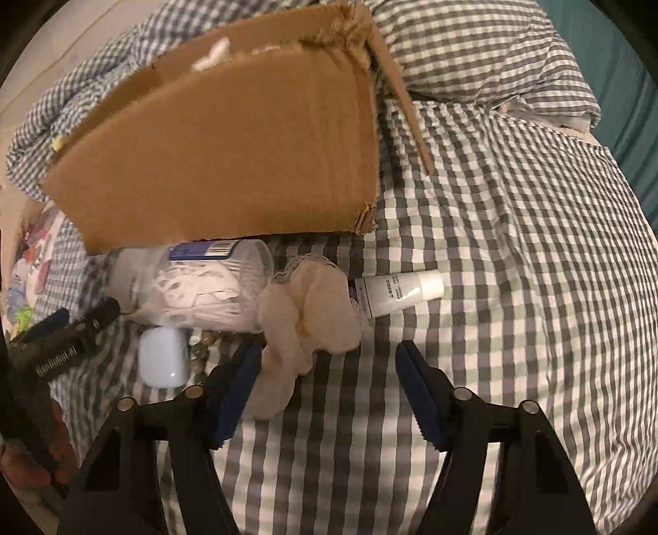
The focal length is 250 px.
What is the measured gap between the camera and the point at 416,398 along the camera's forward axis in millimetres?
80

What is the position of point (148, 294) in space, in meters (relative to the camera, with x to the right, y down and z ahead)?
(-0.132, 0.013, 0.153)

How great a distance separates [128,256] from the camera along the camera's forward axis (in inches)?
6.79

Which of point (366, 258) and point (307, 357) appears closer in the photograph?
point (307, 357)

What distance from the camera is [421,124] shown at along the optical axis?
23.8 cm

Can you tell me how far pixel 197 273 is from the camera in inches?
5.65

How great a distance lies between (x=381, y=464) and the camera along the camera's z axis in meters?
0.12

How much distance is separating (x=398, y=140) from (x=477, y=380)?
224 millimetres

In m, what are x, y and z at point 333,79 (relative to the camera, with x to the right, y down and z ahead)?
(0.002, -0.069, 0.069)

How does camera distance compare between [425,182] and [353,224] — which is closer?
[353,224]

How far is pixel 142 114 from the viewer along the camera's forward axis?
0.07 meters

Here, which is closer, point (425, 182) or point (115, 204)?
point (115, 204)

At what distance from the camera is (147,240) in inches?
6.14

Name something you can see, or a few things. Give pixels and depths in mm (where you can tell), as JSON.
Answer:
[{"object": "white case", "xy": [163, 358], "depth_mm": 149}, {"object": "beige sock", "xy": [309, 305], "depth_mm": 138}, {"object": "white tube", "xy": [403, 290], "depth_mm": 152}, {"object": "rumpled checked duvet", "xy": [473, 54]}, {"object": "cardboard box", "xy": [230, 144], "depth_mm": 94}]

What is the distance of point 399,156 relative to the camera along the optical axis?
0.21 metres

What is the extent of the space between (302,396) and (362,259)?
0.10m

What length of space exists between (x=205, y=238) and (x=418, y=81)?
291 millimetres
